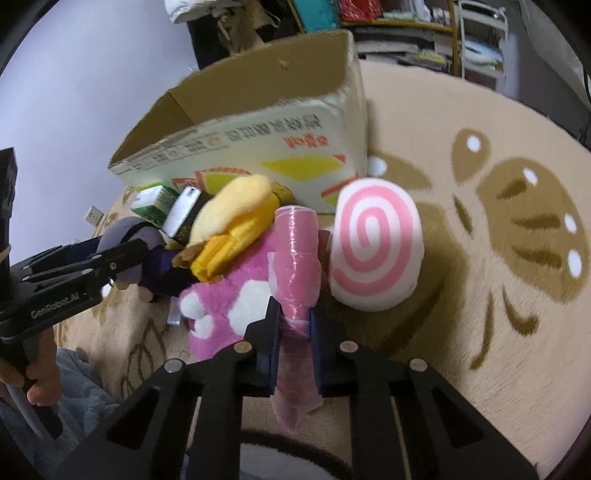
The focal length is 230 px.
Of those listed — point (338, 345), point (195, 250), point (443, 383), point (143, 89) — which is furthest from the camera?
point (143, 89)

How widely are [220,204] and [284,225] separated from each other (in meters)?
0.041

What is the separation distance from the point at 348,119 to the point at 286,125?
0.032m

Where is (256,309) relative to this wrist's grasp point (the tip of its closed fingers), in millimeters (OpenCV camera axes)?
(-25, 5, 12)

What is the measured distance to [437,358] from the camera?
118 millimetres

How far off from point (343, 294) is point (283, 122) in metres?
0.096

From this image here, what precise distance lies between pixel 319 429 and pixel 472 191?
22.9 cm

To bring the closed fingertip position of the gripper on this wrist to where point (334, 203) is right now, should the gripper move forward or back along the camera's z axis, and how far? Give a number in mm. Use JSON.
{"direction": "forward", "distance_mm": 47}

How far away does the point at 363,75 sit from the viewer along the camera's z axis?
29.5 centimetres

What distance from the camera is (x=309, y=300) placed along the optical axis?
0.349 feet

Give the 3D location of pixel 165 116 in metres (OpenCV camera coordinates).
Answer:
(-0.170, -0.169, 0.231)

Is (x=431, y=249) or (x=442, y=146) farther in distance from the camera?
(x=442, y=146)

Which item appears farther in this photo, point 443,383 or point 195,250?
point 195,250

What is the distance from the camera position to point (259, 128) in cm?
11.3

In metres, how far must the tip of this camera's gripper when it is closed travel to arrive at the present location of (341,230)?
0.052

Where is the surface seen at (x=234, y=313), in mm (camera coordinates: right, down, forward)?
(-40, 46, 144)

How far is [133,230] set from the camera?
152 mm

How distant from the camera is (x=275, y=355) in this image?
7.6 centimetres

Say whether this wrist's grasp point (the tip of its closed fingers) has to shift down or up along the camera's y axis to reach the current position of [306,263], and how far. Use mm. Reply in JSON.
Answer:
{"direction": "up", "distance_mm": 28}

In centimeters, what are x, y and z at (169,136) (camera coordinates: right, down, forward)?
(-8.4, -7.3, 12.4)

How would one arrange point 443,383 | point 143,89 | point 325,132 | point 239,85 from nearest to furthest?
1. point 443,383
2. point 325,132
3. point 239,85
4. point 143,89

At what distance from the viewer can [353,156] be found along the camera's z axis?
4.88 inches

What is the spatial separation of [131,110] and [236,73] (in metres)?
1.079

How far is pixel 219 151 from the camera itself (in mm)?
136

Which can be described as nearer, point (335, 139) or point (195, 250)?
point (335, 139)

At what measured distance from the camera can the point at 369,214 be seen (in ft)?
0.413

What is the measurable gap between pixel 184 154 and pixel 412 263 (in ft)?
0.536
